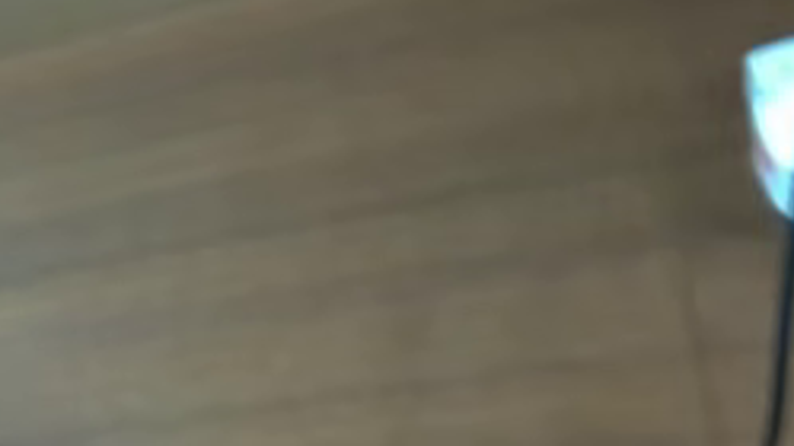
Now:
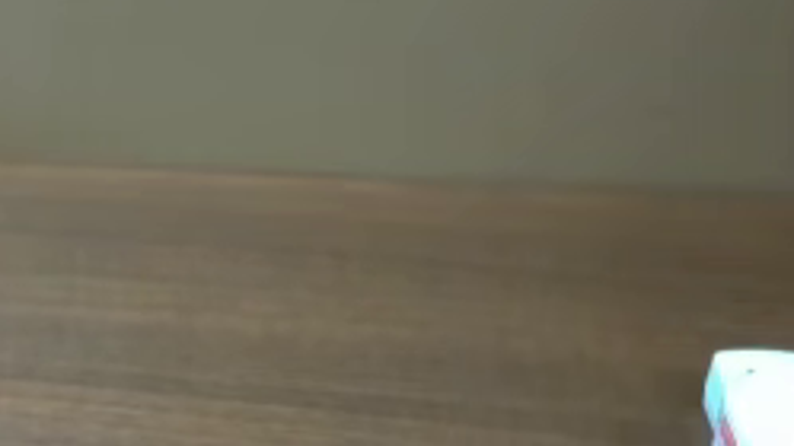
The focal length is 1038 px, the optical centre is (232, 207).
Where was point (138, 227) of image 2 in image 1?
[190, 74]
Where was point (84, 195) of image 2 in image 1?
[131, 55]
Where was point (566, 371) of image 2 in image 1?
[614, 107]
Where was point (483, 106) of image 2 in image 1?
out of view
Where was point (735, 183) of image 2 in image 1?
out of view
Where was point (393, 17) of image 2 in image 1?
out of view
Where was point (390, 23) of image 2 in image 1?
out of view
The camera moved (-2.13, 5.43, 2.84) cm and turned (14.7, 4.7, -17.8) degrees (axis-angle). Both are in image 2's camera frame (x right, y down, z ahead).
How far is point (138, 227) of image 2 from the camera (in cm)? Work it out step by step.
Match in image 1: (190, 74)
Lens distortion: small
Without the rotation = (190, 74) rotated by (-14.7, -4.7, 17.8) degrees = (107, 318)
Parallax in y = 318 - 227 = 91 px
Pixels from centre = 318 - 207 = 111 px
Depth = (focal length * move down - pixels from centre * move ahead) / parallax = (1038 * 5.43 - 111 * 2.84) / 91 = (5636.34 - 315.24) / 91 = 5321.1 / 91 = 58.5 cm
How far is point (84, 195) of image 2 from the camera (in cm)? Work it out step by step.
Match in image 1: (131, 55)
Lens distortion: small
Without the rotation = (131, 55) rotated by (-14.7, -4.7, 17.8) degrees = (57, 282)
Parallax in y = 282 - 195 = 87 px
Pixels from centre = 282 - 207 = 75 px
Depth = (focal length * move down - pixels from centre * move ahead) / parallax = (1038 * 5.43 - 75 * 2.84) / 87 = (5636.34 - 213) / 87 = 5423.34 / 87 = 62.3 cm
